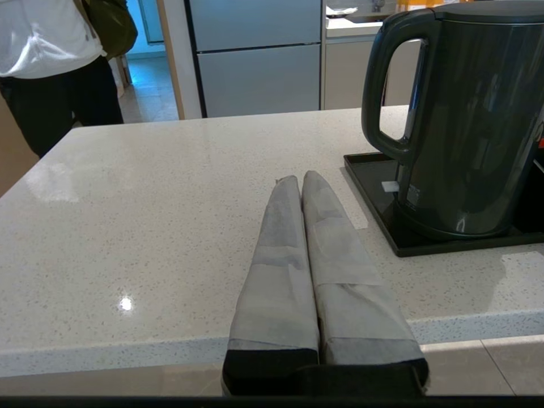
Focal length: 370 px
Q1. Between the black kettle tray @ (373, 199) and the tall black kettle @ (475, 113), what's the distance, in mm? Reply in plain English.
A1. The estimated distance from the tall black kettle @ (475, 113) to the black kettle tray @ (373, 199) is 188 mm.

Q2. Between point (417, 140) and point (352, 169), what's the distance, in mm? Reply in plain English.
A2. The estimated distance from point (352, 169) to point (417, 140) is 178 mm.

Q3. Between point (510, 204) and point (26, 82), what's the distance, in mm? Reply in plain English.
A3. The estimated distance from point (26, 82) to point (510, 204) is 1604 mm.

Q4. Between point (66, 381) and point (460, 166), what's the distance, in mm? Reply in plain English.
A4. The estimated distance from point (460, 166) to point (66, 381) is 464 mm.

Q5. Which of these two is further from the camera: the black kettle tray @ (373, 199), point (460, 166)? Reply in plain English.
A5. Measured from the camera, the farther of the black kettle tray @ (373, 199) and point (460, 166) is the black kettle tray @ (373, 199).

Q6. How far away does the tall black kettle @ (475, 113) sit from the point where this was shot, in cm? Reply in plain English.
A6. The z-distance from the camera to the tall black kettle @ (475, 113) is 36.0 cm.

